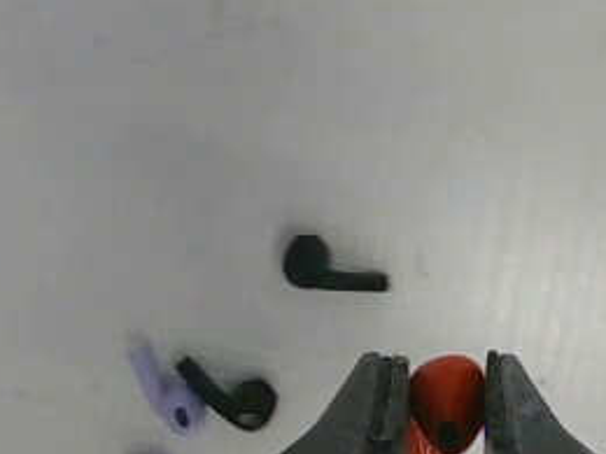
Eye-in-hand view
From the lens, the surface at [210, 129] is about 28 centimetres away.
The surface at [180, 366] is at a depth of 28 centimetres.
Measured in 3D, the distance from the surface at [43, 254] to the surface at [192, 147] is 5 centimetres.
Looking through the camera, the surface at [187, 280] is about 28 centimetres away.
